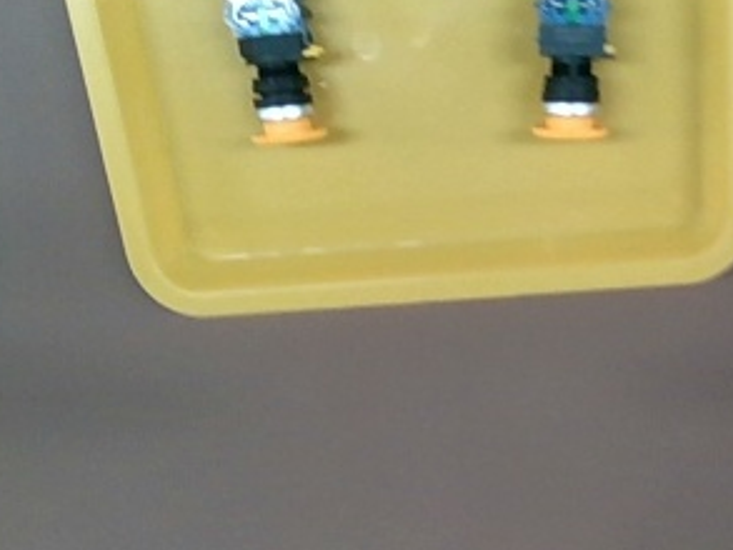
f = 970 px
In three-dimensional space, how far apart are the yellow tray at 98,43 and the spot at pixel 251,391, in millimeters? 205 millimeters.
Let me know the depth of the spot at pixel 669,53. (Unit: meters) 0.490 meters.
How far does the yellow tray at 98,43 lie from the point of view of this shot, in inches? 20.3 inches.
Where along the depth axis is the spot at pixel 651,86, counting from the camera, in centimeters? 49.6 centimeters.
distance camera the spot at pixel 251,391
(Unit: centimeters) 58.7 centimeters.
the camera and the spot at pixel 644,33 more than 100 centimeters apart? No.
